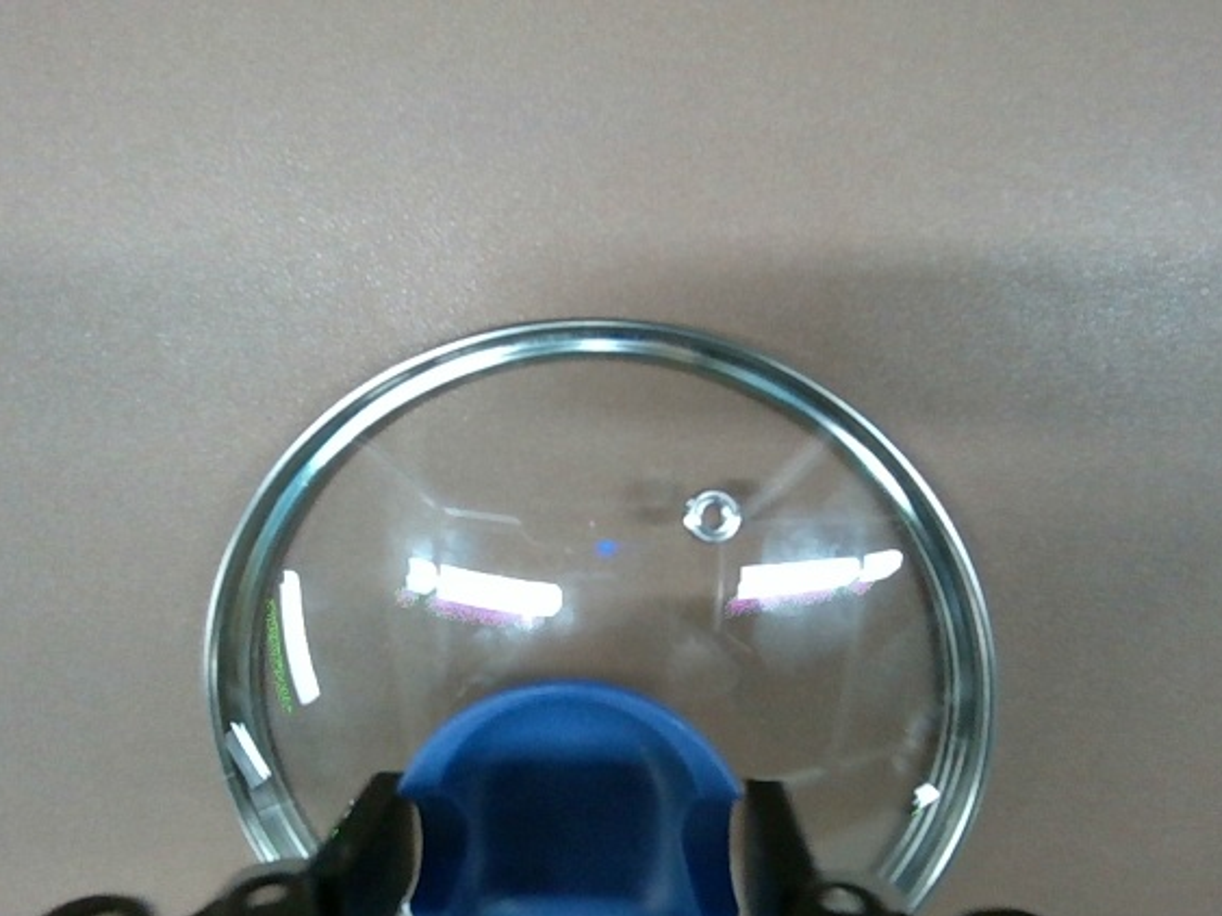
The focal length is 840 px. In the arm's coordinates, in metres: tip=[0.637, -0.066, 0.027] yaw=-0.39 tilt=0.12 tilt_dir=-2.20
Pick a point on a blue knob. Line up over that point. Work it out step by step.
Blue knob: at (567, 867)
Going straight down, the gripper lands at: (576, 848)
Gap right in the image: about 0.000 m
Gap up in the image: about 0.010 m, ignoring height (the point only appears below the landing spot because of the viewpoint)
Image right, in the arm's axes = (cos(yaw), sin(yaw)) = (cos(-0.39), sin(-0.39)) = (0.925, -0.380)
Image up, in the arm's axes = (-sin(yaw), cos(yaw)) = (0.380, 0.925)
Move = gap right * image right + gap up * image up = 0.000 * (0.925, -0.380) + 0.010 * (0.380, 0.925) = (0.004, 0.009) m
Goal = tip + move = (0.637, -0.066) + (0.004, 0.009) = (0.641, -0.057) m
Length of the move = sqrt(0.004^2 + 0.009^2) = 0.010 m
Lined up before the move (within 0.02 m)? 0.010 < 0.02, so yes
